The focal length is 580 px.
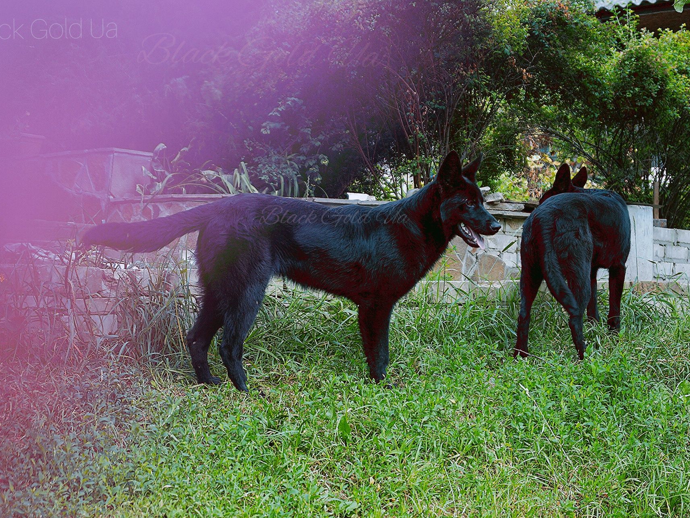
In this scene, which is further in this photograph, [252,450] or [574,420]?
[574,420]

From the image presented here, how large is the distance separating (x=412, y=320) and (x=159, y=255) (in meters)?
1.87

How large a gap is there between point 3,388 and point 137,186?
3.59 metres

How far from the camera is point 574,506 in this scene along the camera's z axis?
8.05 ft

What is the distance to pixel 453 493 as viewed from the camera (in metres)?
2.35

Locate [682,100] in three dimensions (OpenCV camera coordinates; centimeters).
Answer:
(455, -214, 794)

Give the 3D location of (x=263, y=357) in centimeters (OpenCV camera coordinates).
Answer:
(-53, 64, 373)

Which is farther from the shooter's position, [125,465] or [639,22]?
[639,22]

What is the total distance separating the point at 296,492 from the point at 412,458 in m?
0.60

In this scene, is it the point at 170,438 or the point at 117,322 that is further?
the point at 117,322

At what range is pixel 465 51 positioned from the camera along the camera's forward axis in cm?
715

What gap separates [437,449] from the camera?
260 centimetres

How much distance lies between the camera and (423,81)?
7455 millimetres

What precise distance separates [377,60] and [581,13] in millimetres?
2791

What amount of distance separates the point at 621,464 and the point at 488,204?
11.3 feet

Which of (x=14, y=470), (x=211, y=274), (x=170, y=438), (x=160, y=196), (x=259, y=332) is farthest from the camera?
(x=160, y=196)

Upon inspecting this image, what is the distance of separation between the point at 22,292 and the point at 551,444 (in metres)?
3.03

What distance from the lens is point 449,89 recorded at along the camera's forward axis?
7.52 metres

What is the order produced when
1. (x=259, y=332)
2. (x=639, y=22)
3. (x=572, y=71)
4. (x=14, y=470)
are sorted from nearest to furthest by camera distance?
(x=14, y=470)
(x=259, y=332)
(x=572, y=71)
(x=639, y=22)

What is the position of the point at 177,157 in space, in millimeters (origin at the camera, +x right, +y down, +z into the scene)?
(-1853, -1125, 6392)

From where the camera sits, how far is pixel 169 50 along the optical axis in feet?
24.5

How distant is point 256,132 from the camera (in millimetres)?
7238

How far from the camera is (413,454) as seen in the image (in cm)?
257
